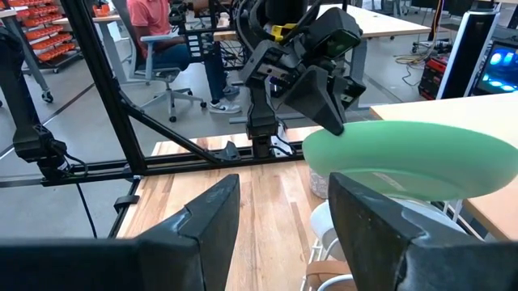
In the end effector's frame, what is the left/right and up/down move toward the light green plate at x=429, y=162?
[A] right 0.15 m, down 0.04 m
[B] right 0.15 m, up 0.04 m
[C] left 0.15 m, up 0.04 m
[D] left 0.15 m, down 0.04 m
[A]
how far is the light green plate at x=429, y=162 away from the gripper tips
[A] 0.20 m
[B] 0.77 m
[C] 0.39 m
[A]
